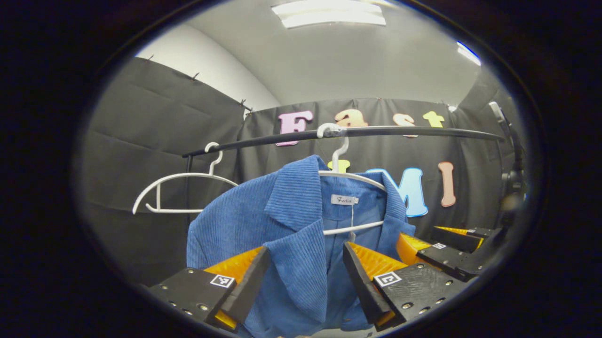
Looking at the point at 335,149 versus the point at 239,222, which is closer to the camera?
the point at 239,222

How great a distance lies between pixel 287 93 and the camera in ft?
8.11

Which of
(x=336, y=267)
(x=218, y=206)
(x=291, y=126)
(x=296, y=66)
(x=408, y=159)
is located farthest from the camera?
(x=296, y=66)

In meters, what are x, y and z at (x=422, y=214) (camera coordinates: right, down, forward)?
(0.629, 0.259, 0.560)

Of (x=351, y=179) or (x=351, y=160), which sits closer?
(x=351, y=179)

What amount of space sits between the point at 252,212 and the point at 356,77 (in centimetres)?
258.6

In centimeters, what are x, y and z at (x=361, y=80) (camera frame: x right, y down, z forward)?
(99.0, -167.2, 186.7)

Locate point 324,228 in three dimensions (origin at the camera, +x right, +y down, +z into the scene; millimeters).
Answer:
(39, 105, 224)

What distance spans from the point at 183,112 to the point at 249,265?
3.679 ft

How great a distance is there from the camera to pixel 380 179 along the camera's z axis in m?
0.27

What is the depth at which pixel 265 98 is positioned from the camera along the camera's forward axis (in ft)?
7.09

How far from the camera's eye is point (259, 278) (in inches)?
3.79

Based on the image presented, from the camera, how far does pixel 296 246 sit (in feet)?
0.47

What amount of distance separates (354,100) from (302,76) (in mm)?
1511

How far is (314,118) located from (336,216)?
996mm

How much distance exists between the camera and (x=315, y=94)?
246.5cm

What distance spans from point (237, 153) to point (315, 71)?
6.230 feet

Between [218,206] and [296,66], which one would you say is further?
[296,66]

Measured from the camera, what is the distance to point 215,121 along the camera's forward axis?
3.256 feet

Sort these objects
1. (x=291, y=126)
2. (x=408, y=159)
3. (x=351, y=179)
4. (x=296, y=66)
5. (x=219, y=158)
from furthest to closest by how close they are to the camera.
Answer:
1. (x=296, y=66)
2. (x=291, y=126)
3. (x=408, y=159)
4. (x=219, y=158)
5. (x=351, y=179)

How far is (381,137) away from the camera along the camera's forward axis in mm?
832

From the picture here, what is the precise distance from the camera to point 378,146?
32.18 inches

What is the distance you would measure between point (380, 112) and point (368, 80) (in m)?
1.60
